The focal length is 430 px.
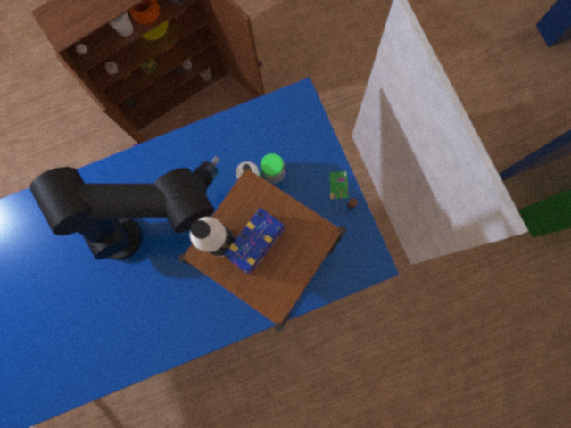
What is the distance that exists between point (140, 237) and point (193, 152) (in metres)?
0.31

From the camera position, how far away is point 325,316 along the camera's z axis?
202.7 centimetres

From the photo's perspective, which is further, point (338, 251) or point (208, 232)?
point (338, 251)

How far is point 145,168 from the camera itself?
4.427 ft

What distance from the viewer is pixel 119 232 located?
117.1 cm

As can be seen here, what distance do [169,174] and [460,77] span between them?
185.3cm

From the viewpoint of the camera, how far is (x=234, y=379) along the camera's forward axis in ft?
6.53

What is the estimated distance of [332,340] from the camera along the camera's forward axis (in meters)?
2.01

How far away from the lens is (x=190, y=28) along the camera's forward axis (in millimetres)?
1838

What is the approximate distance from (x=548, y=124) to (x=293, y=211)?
6.210 ft

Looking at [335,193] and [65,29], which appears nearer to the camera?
[335,193]

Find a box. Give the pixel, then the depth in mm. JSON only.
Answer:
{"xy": [254, 241], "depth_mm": 798}

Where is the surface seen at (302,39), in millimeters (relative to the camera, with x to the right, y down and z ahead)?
(94, -944, 2301)

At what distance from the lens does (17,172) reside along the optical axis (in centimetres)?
222.8

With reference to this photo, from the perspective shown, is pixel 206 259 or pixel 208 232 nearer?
pixel 208 232

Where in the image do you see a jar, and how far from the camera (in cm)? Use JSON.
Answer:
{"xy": [273, 168], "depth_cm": 123.3}

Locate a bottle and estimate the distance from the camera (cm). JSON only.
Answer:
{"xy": [211, 236], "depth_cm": 71.3}

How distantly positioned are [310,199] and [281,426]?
120.4cm

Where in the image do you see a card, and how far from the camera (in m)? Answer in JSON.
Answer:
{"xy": [338, 185], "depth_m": 1.313}

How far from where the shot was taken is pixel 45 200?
2.879ft

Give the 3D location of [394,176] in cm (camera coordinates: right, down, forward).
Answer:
(45.5, -15.4, 176.9)
